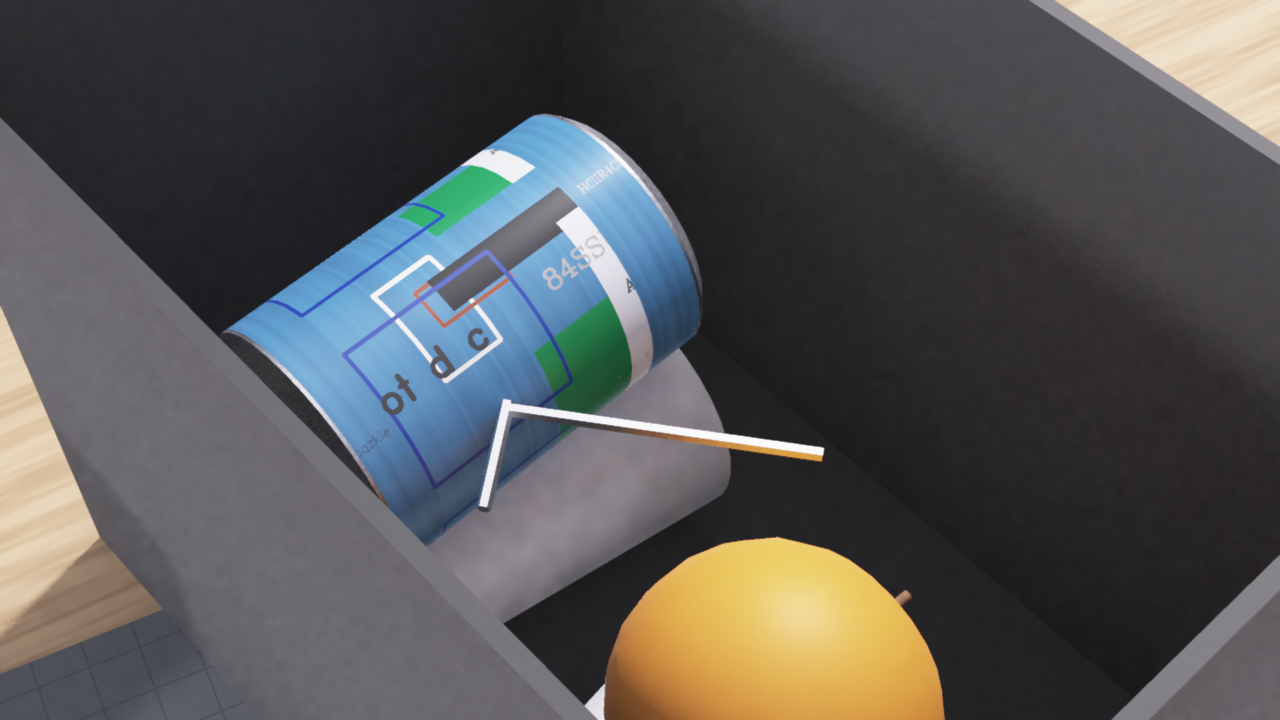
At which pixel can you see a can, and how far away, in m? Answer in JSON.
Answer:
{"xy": [480, 317], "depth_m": 0.454}

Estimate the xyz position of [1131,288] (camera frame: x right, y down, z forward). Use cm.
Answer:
(11.9, -1.7, 45.5)

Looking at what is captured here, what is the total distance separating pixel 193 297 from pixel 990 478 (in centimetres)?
24.0

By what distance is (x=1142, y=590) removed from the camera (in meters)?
0.525

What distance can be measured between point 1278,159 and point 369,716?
0.238m

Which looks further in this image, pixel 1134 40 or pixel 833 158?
pixel 1134 40

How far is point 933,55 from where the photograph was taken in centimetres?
46.3

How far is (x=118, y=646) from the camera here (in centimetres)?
57.2

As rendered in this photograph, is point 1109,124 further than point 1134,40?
No

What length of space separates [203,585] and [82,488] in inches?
3.33

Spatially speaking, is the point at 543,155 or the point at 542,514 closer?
the point at 543,155

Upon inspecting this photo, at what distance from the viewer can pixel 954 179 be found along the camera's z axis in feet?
1.589

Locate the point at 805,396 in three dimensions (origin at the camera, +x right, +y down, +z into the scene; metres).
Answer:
(0.054, 0.012, 0.611)

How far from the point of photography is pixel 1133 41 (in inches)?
28.92

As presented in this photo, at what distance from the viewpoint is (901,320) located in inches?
21.31

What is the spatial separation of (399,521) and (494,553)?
0.177 meters

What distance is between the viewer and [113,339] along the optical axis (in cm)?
41.9

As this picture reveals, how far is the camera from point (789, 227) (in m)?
0.559
